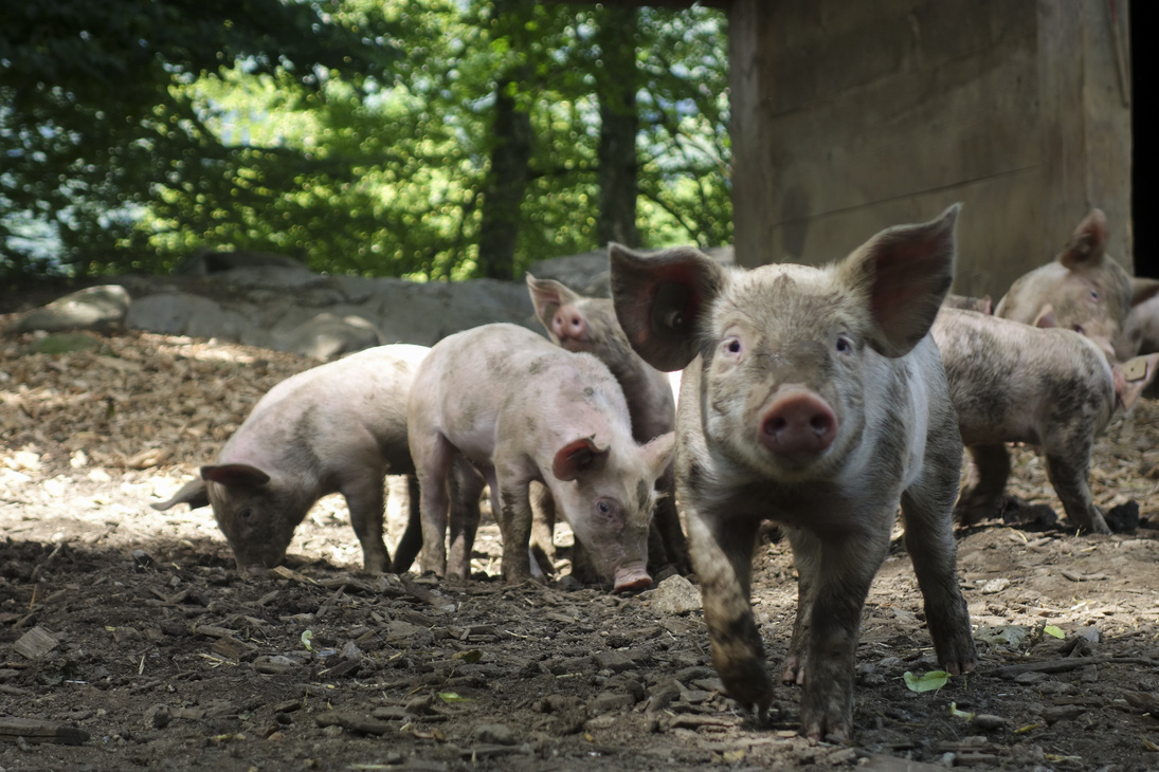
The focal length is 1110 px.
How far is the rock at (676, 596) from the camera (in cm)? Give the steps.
Edges: (651, 598), (701, 598)
True span ≈ 23.1 cm
Apparent span = 701 − 651 = 50 px
Distance = focal length × true span / apparent span = 1110 × 23.1 / 50 = 512.8 cm
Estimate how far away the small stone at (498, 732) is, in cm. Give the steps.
Edges: (474, 731), (517, 736)
True span ≈ 11.7 cm
Apparent span = √((517 − 474)² + (736 − 731)²) = 43 px
Distance = focal length × true span / apparent span = 1110 × 11.7 / 43 = 302.0 cm
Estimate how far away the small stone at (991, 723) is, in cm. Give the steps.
Edges: (971, 719), (1007, 725)
True span ≈ 10.4 cm
Apparent span = √((1007 − 971)² + (725 − 719)²) = 36 px
Distance = focal length × true span / apparent span = 1110 × 10.4 / 36 = 320.7 cm
